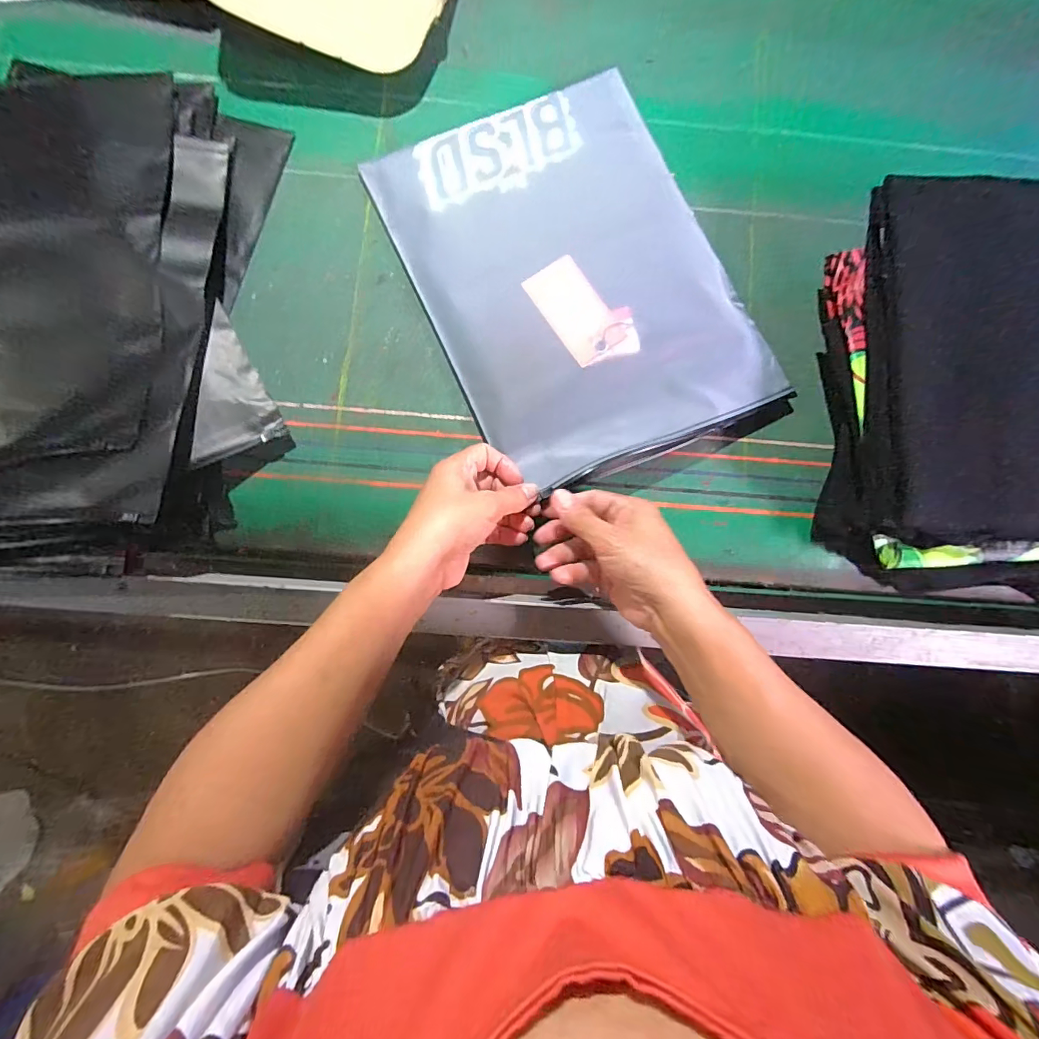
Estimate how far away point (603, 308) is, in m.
0.39
